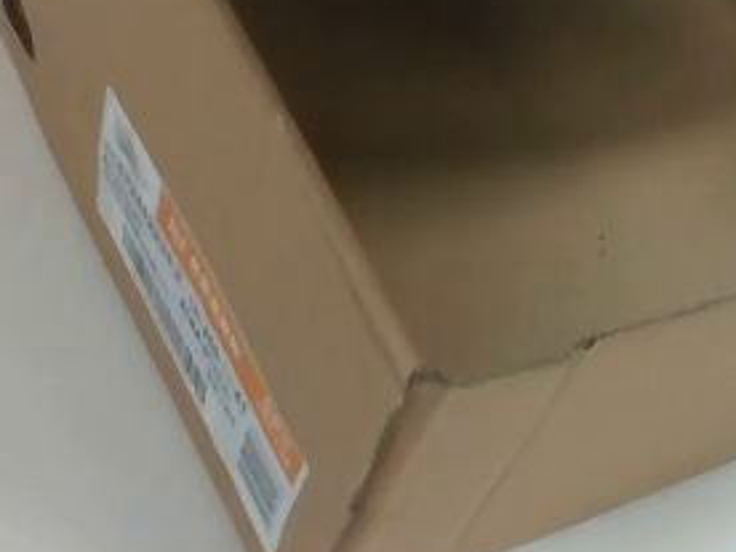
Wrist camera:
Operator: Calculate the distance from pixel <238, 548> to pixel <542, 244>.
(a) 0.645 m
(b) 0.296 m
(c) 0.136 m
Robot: c
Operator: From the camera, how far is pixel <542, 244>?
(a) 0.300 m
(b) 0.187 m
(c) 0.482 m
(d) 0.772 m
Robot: c
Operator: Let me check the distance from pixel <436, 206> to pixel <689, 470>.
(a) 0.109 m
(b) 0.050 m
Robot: a
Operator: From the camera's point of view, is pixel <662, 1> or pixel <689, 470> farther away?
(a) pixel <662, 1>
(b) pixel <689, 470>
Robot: a
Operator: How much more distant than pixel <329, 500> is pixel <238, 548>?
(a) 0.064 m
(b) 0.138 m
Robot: a
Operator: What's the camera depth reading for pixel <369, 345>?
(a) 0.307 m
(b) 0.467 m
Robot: a
